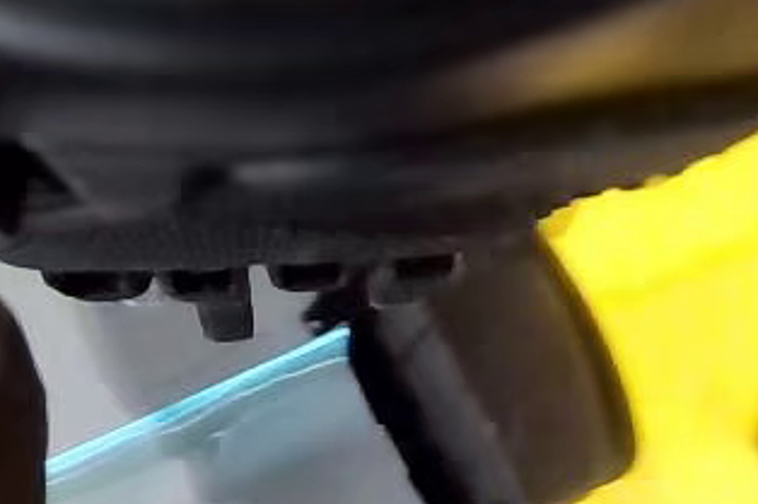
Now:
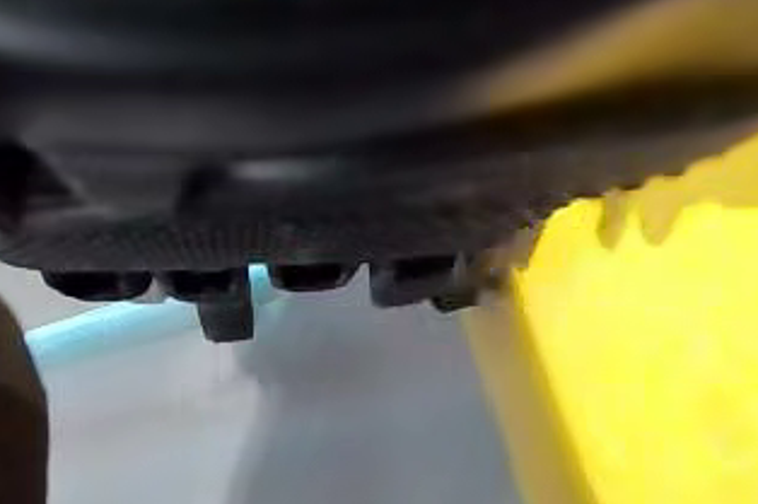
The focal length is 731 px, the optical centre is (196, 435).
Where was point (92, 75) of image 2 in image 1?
on the gripper
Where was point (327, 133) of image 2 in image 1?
on the gripper
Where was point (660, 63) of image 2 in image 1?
on the gripper
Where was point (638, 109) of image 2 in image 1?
on the gripper
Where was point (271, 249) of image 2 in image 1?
on the gripper
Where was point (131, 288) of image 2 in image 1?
on the gripper
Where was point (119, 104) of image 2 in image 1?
on the gripper
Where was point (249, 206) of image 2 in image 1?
on the gripper
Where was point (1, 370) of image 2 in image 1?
on the gripper
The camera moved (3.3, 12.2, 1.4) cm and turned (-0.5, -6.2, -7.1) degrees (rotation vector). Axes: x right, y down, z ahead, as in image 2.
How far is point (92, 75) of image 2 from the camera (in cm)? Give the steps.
In image 1: it moves with the camera, so can't triangulate
Depth ~ 4.7 cm
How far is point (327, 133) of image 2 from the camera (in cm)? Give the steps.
In image 1: it moves with the camera, so can't triangulate
Depth ~ 5.2 cm
